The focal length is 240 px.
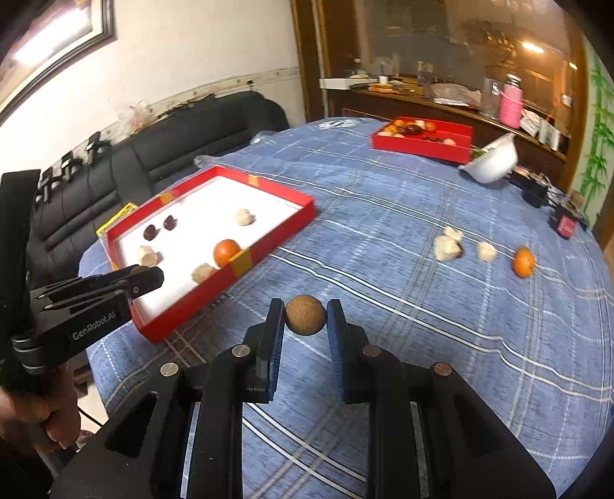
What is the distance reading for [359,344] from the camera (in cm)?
7.9

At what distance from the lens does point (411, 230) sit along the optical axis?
0.276 meters

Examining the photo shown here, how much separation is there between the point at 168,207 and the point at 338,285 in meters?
0.347

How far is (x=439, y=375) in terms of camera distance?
0.057 m

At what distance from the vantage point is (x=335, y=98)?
1.076m

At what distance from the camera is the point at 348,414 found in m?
0.139

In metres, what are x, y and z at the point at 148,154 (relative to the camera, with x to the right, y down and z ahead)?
(-0.804, -0.496, 0.954)

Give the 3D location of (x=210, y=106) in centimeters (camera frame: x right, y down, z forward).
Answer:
(-52.8, -81.6, 108.3)

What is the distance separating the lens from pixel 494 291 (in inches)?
7.58

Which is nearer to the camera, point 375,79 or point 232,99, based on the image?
point 375,79

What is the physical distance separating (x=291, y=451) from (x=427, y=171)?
477 mm

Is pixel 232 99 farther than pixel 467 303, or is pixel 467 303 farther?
pixel 232 99

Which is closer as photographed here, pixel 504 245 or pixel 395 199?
pixel 504 245

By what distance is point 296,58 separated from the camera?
1299 mm

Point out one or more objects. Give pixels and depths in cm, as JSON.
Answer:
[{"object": "tan speckled ball-shaped fruit", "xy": [305, 315], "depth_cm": 10.6}, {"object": "blue checked tablecloth", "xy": [422, 326], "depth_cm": 18.3}]

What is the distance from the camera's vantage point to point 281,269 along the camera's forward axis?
0.829ft

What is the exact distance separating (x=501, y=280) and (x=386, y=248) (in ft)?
0.494

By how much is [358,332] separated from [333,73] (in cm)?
136.6
